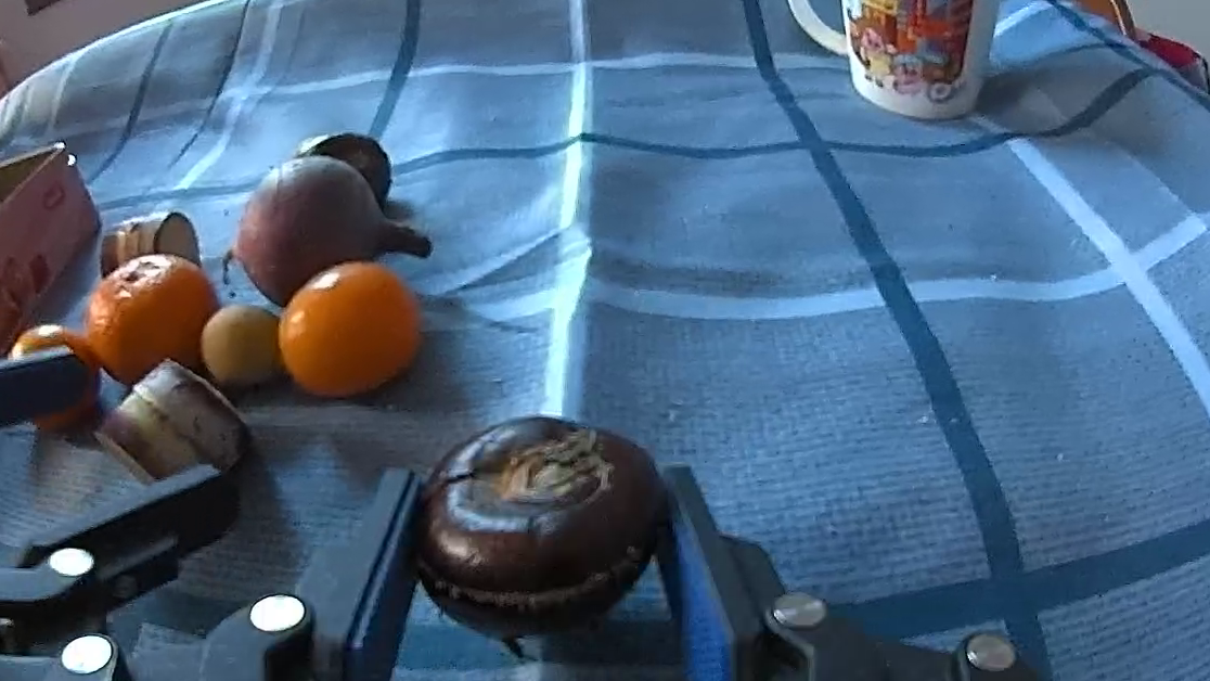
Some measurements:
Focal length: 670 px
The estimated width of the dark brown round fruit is 4.3 cm.
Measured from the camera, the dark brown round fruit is 9.6 cm away.
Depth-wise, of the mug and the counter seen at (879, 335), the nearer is the counter.
